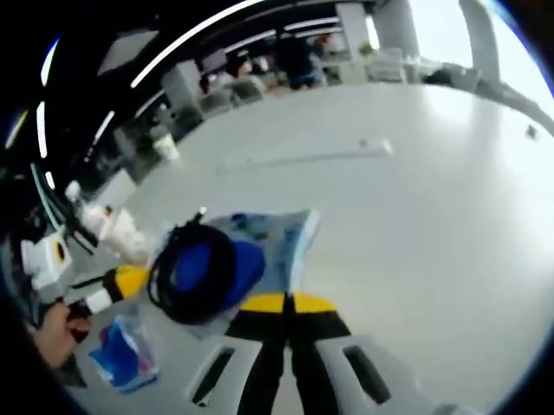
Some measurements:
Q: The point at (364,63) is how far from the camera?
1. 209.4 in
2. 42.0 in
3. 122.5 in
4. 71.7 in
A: 4.
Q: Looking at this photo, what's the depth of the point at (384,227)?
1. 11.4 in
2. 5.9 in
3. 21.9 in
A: 2.
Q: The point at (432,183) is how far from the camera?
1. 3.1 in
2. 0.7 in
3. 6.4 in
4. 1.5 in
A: 3.
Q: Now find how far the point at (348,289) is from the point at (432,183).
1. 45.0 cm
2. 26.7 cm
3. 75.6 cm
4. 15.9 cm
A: 4.
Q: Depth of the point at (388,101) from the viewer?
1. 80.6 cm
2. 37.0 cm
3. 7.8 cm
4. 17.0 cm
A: 2.
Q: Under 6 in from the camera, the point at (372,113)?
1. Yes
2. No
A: 2.
